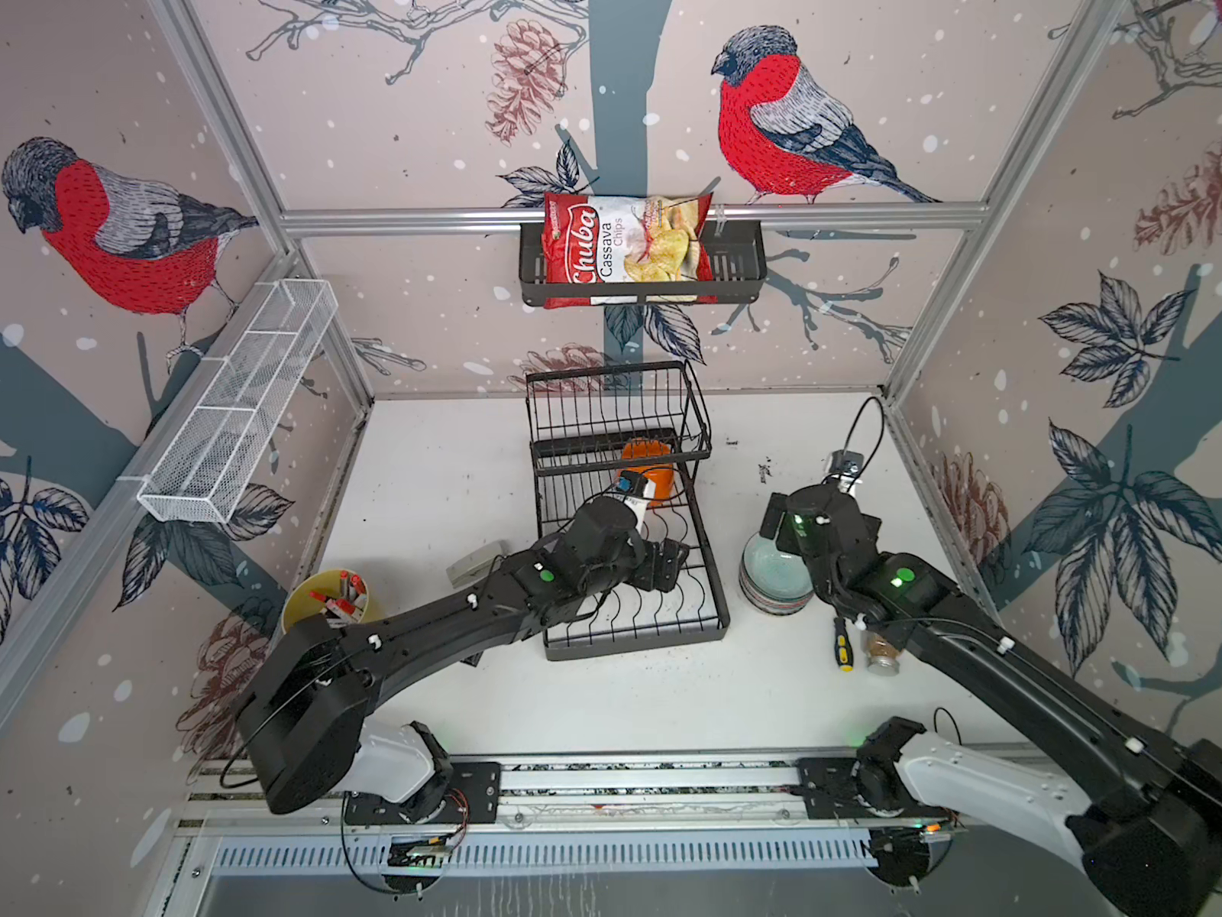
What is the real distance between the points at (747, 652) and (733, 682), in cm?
5.1
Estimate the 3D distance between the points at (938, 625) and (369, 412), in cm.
114.2
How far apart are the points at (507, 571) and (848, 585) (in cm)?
35.3
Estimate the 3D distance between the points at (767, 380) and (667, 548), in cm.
68.2
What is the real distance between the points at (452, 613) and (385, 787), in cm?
23.8
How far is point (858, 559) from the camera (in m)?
0.574
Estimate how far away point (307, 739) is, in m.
0.413
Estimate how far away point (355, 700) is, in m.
0.416
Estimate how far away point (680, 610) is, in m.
0.895
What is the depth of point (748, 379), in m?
1.261
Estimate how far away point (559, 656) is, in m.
0.849
